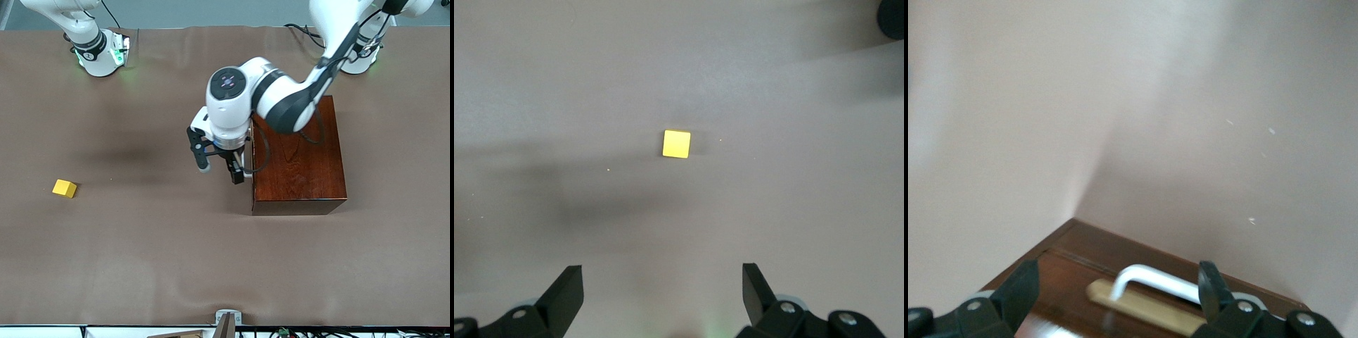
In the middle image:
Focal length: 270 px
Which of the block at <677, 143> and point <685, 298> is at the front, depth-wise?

block at <677, 143>

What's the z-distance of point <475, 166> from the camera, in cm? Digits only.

58.6

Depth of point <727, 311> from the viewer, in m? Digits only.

0.652

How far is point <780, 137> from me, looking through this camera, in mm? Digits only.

562

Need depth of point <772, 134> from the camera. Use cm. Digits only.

56.0

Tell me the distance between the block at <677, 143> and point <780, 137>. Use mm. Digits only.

218

